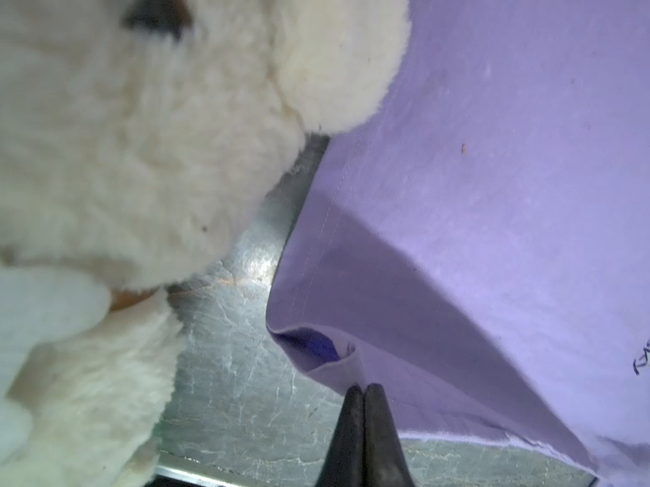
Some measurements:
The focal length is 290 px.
(1) Left or right of the gripper: the purple t-shirt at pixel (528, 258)?
Solution: Right.
(2) How far forward of the tool tip is the purple t-shirt, along the tool axis in centimeters?
Solution: 10.0 cm.
